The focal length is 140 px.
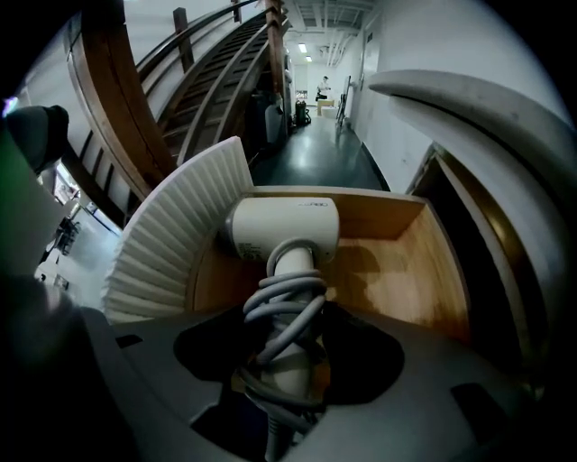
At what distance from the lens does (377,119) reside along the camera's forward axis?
114.5cm

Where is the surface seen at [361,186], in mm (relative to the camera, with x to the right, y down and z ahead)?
(699, -452, 1156)

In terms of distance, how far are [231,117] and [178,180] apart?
117.0 cm

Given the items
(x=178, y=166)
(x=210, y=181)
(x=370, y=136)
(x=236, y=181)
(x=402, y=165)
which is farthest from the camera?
(x=370, y=136)

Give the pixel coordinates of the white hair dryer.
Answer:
(283, 229)

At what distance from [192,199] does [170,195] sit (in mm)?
25

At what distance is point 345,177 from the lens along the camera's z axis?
1254 mm

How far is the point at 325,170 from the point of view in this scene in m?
1.339

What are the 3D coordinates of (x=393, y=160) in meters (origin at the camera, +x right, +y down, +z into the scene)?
(0.912, -0.641, 0.912)

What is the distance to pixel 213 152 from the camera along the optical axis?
0.119 meters

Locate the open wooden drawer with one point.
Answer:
[407,270]

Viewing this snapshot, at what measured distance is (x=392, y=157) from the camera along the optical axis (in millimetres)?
923

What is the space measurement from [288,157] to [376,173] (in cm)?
105.6

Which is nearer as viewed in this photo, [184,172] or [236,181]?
[184,172]

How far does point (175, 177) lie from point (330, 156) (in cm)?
182.9

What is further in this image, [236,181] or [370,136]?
[370,136]

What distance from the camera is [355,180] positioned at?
4.000 ft

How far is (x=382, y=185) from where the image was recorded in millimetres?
1109

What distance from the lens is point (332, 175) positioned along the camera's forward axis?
50.60 inches
